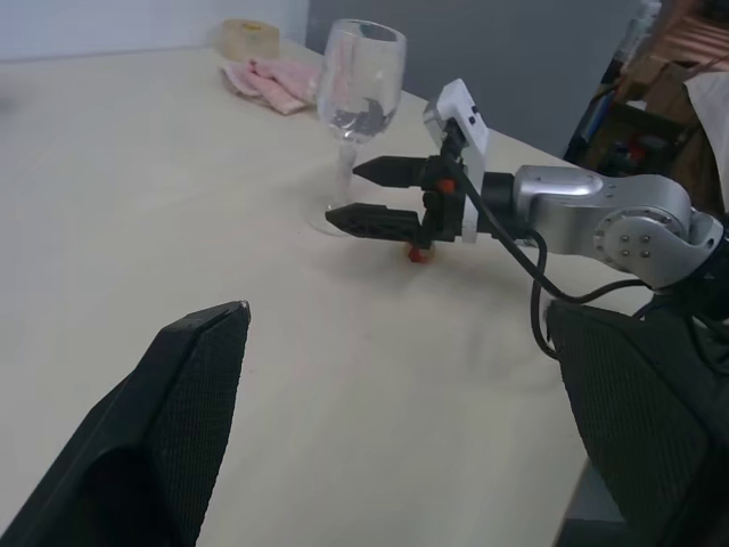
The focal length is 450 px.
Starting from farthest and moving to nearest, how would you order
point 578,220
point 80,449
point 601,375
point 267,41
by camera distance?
point 267,41 → point 578,220 → point 601,375 → point 80,449

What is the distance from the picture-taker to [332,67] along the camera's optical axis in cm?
34.5

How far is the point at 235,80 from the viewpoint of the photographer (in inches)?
25.63

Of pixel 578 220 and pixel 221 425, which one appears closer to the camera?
pixel 221 425

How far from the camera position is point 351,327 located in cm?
35.6

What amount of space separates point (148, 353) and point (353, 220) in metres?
0.285

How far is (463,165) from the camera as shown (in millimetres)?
320

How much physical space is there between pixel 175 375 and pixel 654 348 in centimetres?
7.5

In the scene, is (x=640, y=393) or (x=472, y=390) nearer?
(x=640, y=393)

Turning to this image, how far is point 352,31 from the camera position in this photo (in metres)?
0.330

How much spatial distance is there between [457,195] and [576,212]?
8.6cm

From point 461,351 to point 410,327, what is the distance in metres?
0.045

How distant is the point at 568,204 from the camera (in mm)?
321

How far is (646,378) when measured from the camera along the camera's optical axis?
6.9 cm

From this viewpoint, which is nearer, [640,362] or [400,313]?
[640,362]

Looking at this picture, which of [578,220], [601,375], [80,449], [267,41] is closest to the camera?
[80,449]

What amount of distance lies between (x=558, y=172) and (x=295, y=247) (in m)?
0.231

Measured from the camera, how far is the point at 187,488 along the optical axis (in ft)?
0.224

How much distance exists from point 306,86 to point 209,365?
668 millimetres

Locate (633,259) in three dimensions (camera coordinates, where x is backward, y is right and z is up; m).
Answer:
(-0.314, 0.191, 0.012)

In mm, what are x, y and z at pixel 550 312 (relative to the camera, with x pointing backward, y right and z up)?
(-107, 45, -9)

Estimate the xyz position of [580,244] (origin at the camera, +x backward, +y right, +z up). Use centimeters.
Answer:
(-33.4, 16.3, 2.4)

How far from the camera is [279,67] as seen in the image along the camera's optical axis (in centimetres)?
70.6
